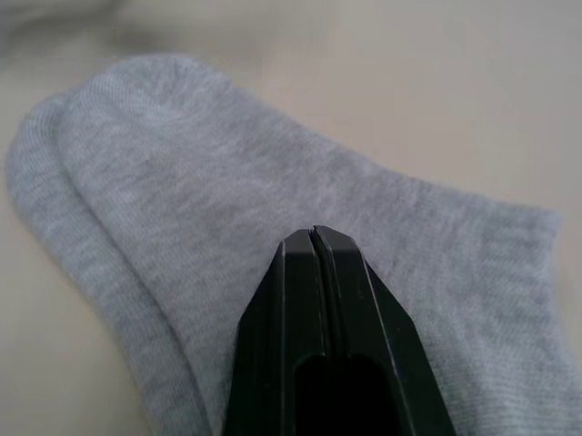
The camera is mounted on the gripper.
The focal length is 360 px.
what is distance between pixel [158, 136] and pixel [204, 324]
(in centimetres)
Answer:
6.4 centimetres
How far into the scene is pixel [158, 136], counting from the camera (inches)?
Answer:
4.5 inches
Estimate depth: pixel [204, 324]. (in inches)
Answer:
3.2 inches
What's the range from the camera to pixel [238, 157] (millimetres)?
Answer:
112 millimetres
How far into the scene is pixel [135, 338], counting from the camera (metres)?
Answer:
0.083 metres
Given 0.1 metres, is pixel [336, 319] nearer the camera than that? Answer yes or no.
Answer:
yes
